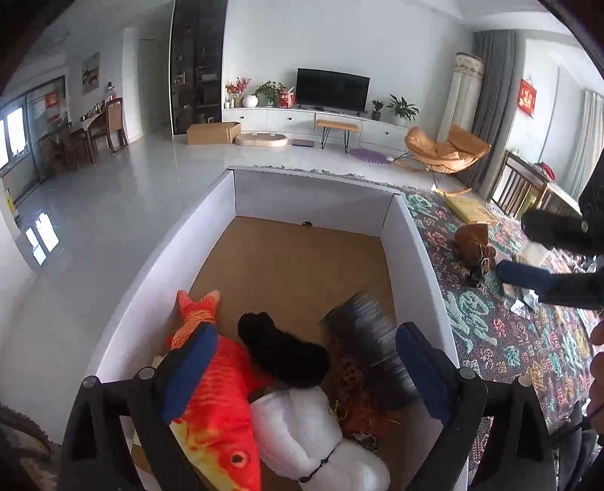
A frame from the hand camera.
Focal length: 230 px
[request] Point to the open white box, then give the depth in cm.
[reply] x=412, y=242, 29.3 centimeters
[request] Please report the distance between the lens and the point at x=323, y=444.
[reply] 14.1 centimeters
